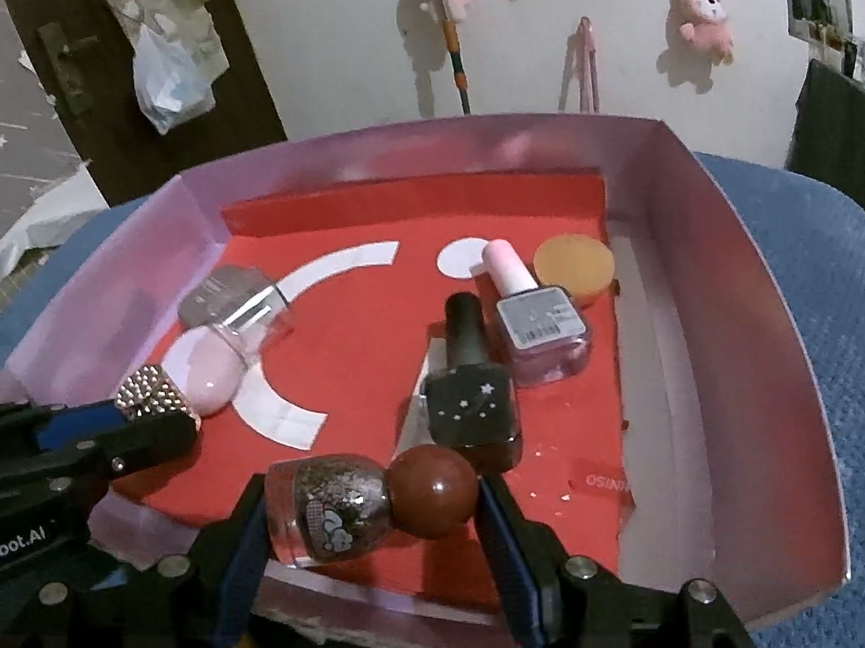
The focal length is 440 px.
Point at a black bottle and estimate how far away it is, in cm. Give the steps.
Position in the image: (471, 397)
Endpoints: (423, 391), (511, 377)
Span in the image = sqrt((511 - 423)^2 + (391 - 377)^2) = 89 px
Real span ≈ 3.1 cm
Depth = focal length * real span / span in the image = 440 * 3.1 / 89 = 15.3 cm
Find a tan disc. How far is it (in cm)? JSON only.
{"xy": [577, 262], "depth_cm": 17.3}
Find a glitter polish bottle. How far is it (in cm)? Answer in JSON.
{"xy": [545, 333], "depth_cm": 15.2}
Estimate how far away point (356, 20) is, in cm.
101.2
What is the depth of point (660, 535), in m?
0.114
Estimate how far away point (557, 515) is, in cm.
12.9
